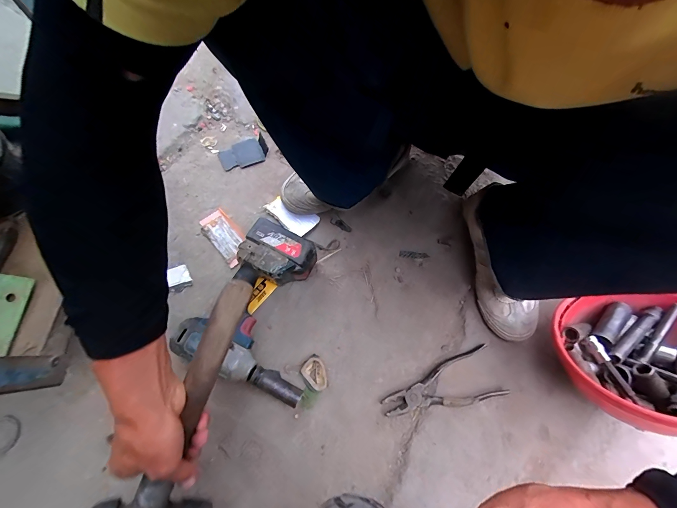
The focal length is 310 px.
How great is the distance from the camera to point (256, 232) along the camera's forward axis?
0.487 metres

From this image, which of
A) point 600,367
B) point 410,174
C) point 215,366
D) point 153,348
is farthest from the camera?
point 410,174

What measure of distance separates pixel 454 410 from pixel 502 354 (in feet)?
0.404

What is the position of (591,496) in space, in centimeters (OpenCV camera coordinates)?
(16.1, 15.5, 19.6)

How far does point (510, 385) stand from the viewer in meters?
0.490

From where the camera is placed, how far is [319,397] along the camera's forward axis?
0.480 meters

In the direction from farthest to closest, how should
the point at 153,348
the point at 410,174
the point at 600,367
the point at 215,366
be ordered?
the point at 410,174
the point at 600,367
the point at 215,366
the point at 153,348

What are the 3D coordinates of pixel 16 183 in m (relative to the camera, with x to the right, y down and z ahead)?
(-0.417, -0.092, 0.398)

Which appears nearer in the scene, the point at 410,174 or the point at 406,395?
the point at 406,395

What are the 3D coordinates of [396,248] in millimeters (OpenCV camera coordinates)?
(108, -10, 574)

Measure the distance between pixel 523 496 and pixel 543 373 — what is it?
1.209 feet

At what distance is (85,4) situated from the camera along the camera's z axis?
15.6 cm

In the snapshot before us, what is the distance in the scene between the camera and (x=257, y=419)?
1.535 ft

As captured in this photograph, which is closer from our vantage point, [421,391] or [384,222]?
[421,391]

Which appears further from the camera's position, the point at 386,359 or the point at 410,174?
the point at 410,174

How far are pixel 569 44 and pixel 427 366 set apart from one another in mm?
452

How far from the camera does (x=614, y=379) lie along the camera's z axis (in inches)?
17.46

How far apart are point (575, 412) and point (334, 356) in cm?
38.6

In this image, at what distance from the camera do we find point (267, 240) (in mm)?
485

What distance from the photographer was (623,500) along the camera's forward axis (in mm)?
188

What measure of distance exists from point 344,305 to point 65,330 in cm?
37.8

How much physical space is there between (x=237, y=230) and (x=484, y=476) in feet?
1.791

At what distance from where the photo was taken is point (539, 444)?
459mm
